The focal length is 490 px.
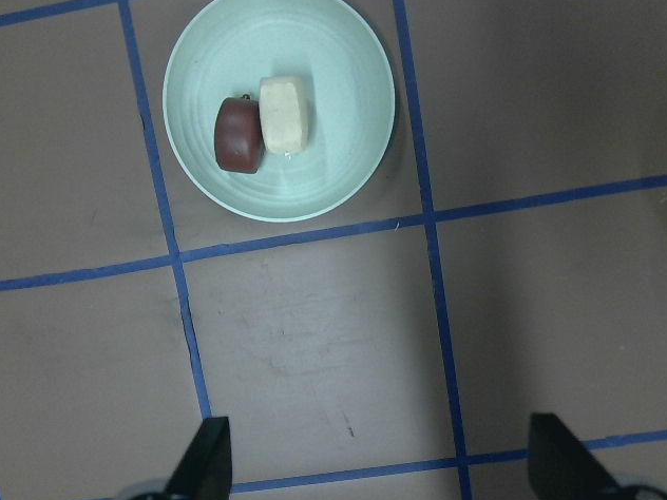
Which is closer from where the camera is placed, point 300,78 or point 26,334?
point 300,78

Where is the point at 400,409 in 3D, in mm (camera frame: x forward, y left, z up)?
(473, -65, -155)

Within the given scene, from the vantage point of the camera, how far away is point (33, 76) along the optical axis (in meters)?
0.452

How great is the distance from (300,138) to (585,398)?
1.174ft

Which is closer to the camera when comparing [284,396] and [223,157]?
[223,157]

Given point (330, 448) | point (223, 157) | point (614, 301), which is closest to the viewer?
point (223, 157)

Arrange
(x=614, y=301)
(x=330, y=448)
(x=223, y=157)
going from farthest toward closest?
(x=330, y=448) > (x=614, y=301) > (x=223, y=157)

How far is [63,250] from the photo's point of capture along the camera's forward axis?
1.552 feet

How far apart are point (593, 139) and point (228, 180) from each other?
328 millimetres

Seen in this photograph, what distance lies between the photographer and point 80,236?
470 mm

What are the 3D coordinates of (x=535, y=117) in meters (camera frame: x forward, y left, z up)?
(0.428, -0.178, 0.117)

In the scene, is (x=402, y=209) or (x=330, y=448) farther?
(x=330, y=448)

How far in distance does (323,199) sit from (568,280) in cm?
23.6

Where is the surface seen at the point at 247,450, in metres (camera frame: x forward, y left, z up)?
(0.489, 0.086, -0.201)

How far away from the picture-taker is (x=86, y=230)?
0.469 metres

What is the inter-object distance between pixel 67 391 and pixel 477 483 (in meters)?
0.419

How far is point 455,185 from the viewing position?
440mm

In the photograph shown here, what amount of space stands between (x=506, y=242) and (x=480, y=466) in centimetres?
22.2

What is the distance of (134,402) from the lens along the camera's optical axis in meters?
0.490

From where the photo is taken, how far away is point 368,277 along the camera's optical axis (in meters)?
0.457

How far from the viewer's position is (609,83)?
1.379 feet

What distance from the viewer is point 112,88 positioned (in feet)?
1.472

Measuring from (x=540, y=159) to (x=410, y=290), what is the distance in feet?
0.544
